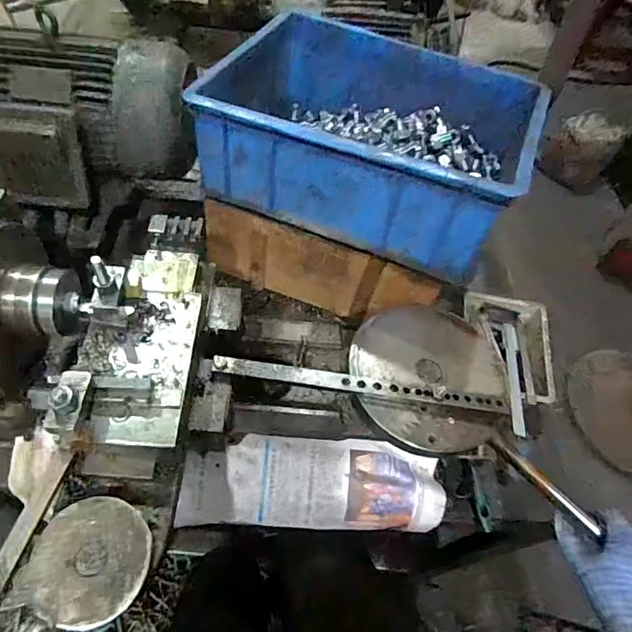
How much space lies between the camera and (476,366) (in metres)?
0.573

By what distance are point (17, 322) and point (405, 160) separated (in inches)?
16.75

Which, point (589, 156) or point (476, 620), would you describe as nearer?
point (476, 620)

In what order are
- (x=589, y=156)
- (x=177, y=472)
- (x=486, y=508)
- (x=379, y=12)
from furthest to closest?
(x=589, y=156) > (x=379, y=12) > (x=486, y=508) > (x=177, y=472)

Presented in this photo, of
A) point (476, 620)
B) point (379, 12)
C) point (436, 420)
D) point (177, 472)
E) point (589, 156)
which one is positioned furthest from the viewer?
point (589, 156)

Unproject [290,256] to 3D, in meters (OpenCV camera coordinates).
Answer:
(-0.040, -0.089, 0.694)

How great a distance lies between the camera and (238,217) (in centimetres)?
67.0

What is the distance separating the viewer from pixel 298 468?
0.589 metres

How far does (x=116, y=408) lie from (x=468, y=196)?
0.416 m

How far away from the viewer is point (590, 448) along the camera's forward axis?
1486 mm

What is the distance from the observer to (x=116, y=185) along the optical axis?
2.339 feet

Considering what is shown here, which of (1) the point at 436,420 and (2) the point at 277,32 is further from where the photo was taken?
(2) the point at 277,32

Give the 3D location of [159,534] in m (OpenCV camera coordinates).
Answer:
(-0.146, 0.203, 0.427)

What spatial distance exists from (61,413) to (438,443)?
1.253 ft

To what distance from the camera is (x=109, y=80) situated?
2.013 ft

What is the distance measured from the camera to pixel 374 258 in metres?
0.632

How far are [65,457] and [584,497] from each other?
1524mm

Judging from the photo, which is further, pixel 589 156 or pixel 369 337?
pixel 589 156

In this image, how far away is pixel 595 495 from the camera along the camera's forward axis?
1457 millimetres

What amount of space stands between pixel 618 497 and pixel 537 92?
4.194 feet

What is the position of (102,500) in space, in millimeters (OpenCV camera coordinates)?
(-194, 166, 410)

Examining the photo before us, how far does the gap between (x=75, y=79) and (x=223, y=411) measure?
1.588ft

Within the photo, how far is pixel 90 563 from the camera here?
38.4 centimetres
